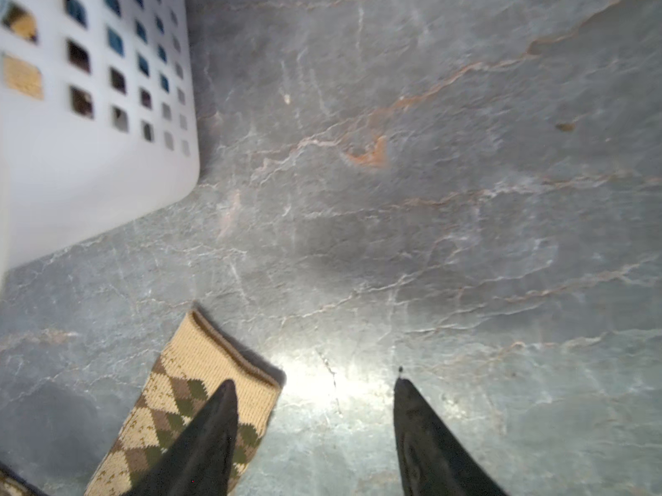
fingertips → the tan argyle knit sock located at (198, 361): 95 mm.
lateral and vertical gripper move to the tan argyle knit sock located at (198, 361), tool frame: 67 mm to the left, 43 mm down.
